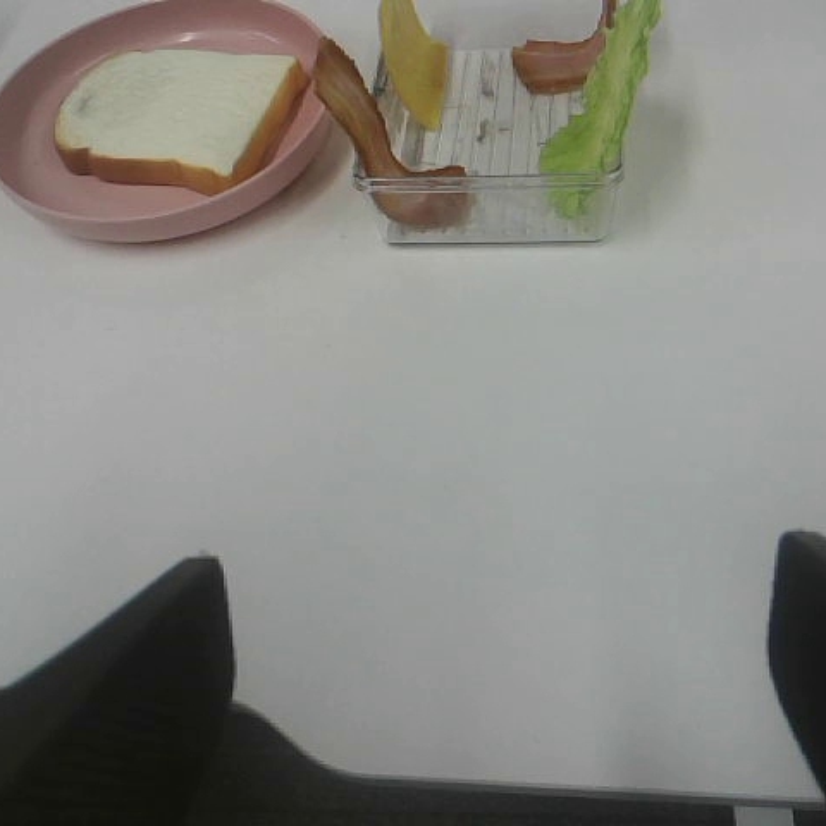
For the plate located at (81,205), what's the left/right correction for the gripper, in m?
Left 0.214 m
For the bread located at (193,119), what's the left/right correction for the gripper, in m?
Left 0.156 m
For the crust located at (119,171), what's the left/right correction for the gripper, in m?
Left 0.194 m
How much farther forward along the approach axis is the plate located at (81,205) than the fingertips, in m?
0.383 m
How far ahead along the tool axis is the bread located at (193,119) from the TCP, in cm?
40.9 cm
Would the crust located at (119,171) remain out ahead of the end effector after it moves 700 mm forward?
No
